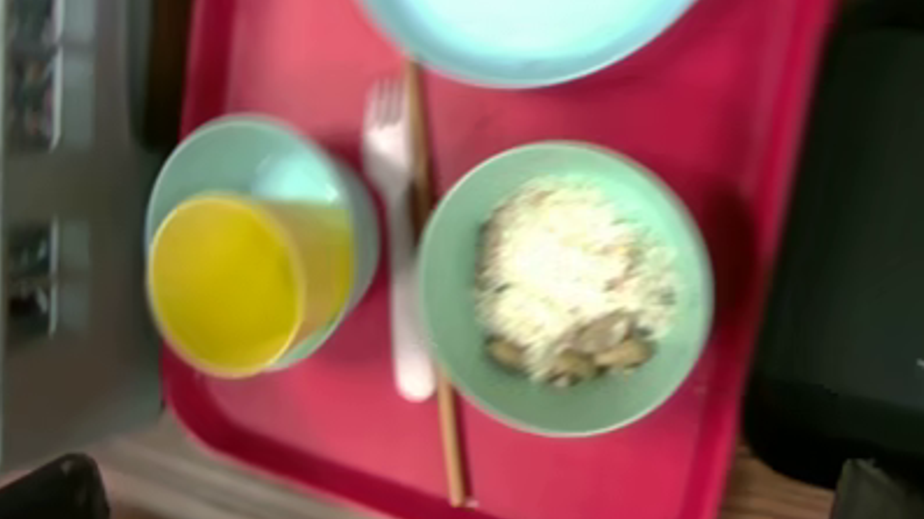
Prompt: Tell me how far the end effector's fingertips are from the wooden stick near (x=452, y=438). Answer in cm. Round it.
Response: Distance is 29 centimeters.

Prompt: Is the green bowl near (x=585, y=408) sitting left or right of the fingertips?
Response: Should be right.

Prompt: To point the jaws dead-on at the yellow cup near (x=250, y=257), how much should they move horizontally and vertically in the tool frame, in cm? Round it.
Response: To center the yellow cup near (x=250, y=257) on the tool axis, the gripper moves 9 centimeters to the left and 7 centimeters down.

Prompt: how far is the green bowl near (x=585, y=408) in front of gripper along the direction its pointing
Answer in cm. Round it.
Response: 19 centimeters ahead.

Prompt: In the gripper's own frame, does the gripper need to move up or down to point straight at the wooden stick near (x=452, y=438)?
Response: For pointing at the wooden stick near (x=452, y=438), the required vertical shift in the gripper frame is down.

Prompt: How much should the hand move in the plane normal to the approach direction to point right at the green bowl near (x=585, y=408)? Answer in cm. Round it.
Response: Aligning the claw with the green bowl near (x=585, y=408) in the gripper's frame takes 5 centimeters to the right and 14 centimeters down.

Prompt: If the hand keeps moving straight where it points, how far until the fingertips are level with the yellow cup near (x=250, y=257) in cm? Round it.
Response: 21 centimeters along the approach axis.

